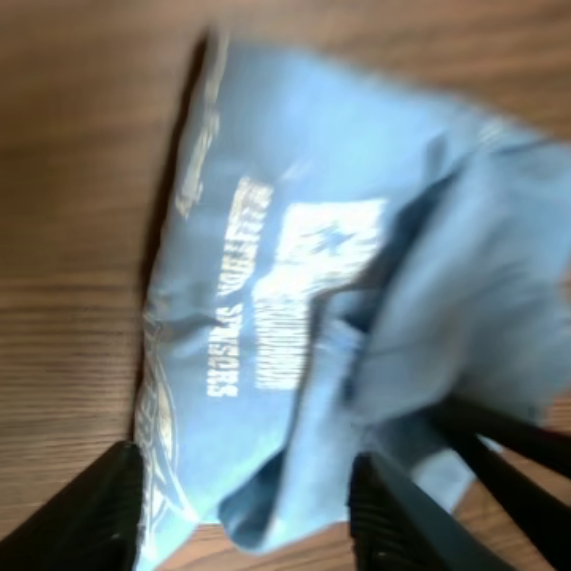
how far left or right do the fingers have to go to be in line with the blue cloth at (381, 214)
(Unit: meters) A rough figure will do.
0.05 meters to the right to line up with the blue cloth at (381, 214).
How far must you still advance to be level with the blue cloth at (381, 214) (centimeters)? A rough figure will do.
That'd be 14 centimeters.
